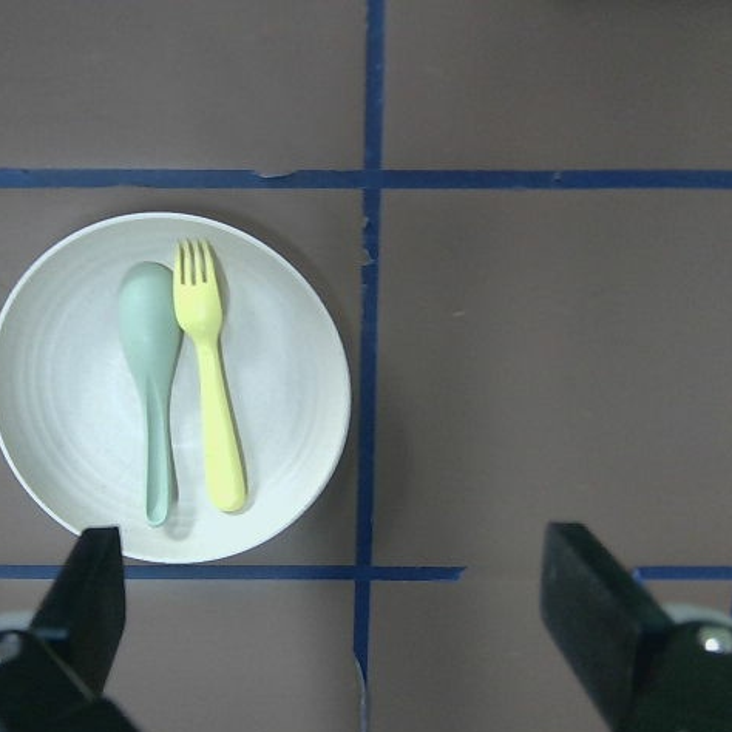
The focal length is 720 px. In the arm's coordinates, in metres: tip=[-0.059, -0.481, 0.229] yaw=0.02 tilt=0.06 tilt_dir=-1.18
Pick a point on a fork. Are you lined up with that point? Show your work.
Fork: pixel (196, 286)
Spot straight below the gripper: (300, 321)
Gap right in the picture ≈ -0.055 m
Gap up in the picture ≈ 0.022 m
Picture right, in the arm's axes = (cos(yaw), sin(yaw)) = (cos(0.02), sin(0.02)) = (1.000, 0.020)
Picture up, in the arm's axes = (-sin(yaw), cos(yaw)) = (-0.020, 1.000)
Move = gap right × picture right + gap up × picture up = -0.055 × (1.000, 0.020) + 0.022 × (-0.020, 1.000) = (-0.055, 0.021) m
New position = tip + move = (-0.059, -0.481) + (-0.055, 0.021) = (-0.114, -0.460) m
Distance to move = √((-0.055)² + 0.021²) = 0.059 m
Lined up (within 0.02 m)? 0.059 ≥ 0.02, so no
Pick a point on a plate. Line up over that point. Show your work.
Plate: pixel (67, 413)
Spot straight below the gripper: (300, 321)
Gap right in the picture ≈ -0.134 m
Gap up in the picture ≈ -0.050 m
Picture right, in the arm's axes = (cos(yaw), sin(yaw)) = (cos(0.02), sin(0.02)) = (1.000, 0.020)
Picture up, in the arm's axes = (-sin(yaw), cos(yaw)) = (-0.020, 1.000)
Move = gap right × picture right + gap up × picture up = -0.134 × (1.000, 0.020) + (-0.050) × (-0.020, 1.000) = (-0.133, -0.053) m
New position = tip + move = (-0.059, -0.481) + (-0.133, -0.053) = (-0.192, -0.534) m
Distance to move = √((-0.133)² + (-0.053)²) = 0.143 m
Lined up before moving (within 0.02 m)? 0.143 ≥ 0.02, so no
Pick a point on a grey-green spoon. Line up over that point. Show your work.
Grey-green spoon: pixel (149, 325)
Spot straight below the gripper: (300, 321)
Gap right in the picture ≈ -0.081 m
Gap up in the picture ≈ 0.002 m
Picture right, in the arm's axes = (cos(yaw), sin(yaw)) = (cos(0.02), sin(0.02)) = (1.000, 0.020)
Picture up, in the arm's axes = (-sin(yaw), cos(yaw)) = (-0.020, 1.000)
Move = gap right × picture right + gap up × picture up = -0.081 × (1.000, 0.020) + 0.002 × (-0.020, 1.000) = (-0.081, 0.000) m
New position = tip + move = (-0.059, -0.481) + (-0.081, 0.000) = (-0.140, -0.481) m
Distance to move = √((-0.081)² + 0.000²) = 0.081 m
Lined up before moving (within 0.02 m)? 0.081 ≥ 0.02, so no
